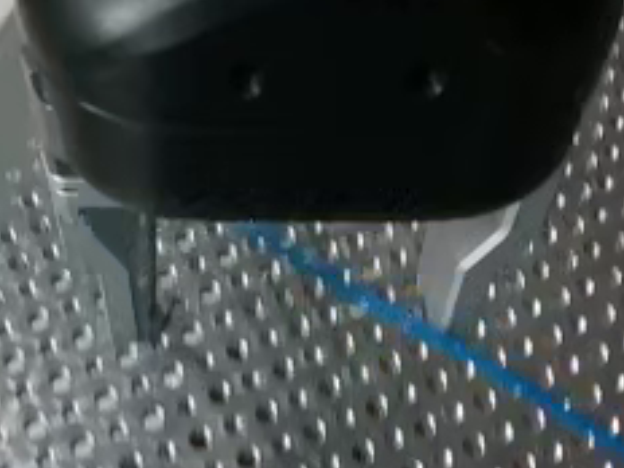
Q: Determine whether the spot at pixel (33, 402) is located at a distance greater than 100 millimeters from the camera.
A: yes
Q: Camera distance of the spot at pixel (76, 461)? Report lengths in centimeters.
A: 29.6 centimeters
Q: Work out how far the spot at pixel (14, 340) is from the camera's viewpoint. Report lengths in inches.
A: 12.4 inches
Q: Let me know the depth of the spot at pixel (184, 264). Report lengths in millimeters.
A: 346 millimeters
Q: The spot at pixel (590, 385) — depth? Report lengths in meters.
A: 0.349 meters
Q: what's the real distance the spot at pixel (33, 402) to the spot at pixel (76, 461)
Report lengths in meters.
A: 0.029 meters
